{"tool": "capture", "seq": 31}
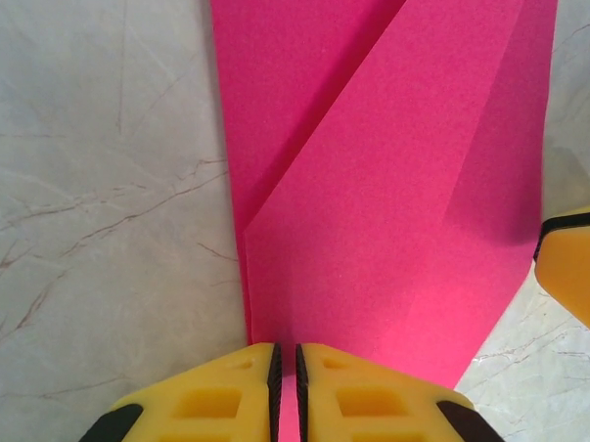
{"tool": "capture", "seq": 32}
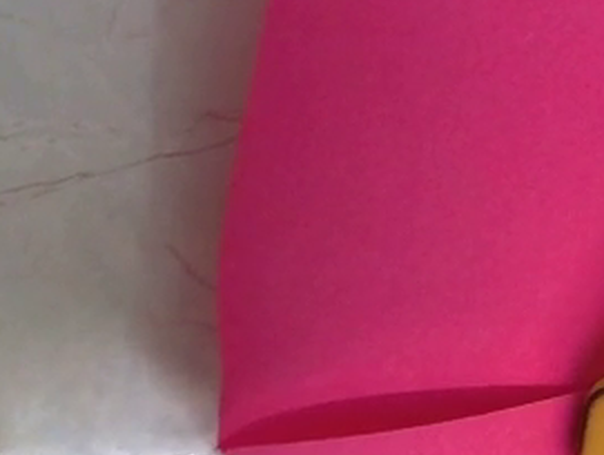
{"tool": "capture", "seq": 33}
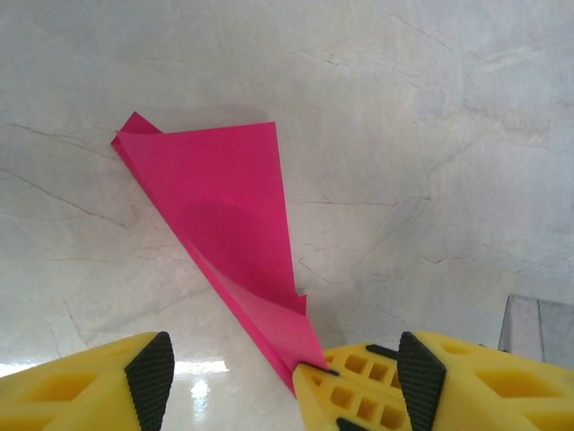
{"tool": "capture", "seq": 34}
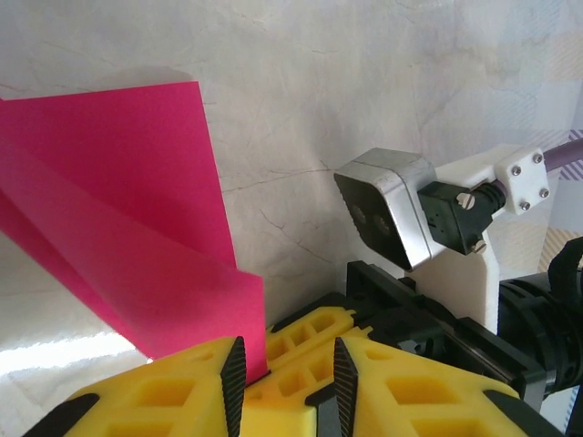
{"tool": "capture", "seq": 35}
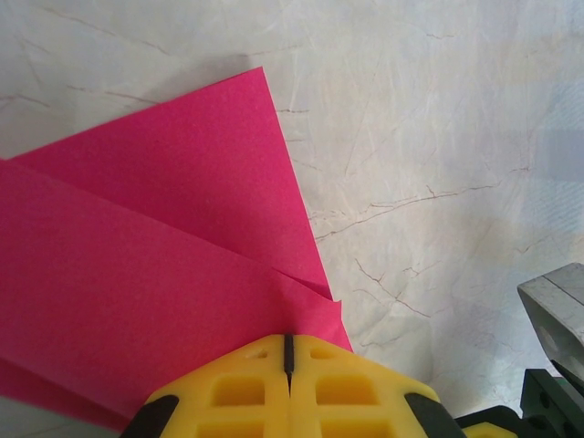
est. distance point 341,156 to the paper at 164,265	5 cm
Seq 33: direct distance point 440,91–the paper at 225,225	19 cm
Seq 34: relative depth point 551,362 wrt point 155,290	3 cm
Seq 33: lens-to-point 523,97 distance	32 cm
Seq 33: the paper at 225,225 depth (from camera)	18 cm
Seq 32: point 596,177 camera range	15 cm
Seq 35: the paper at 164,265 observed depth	7 cm
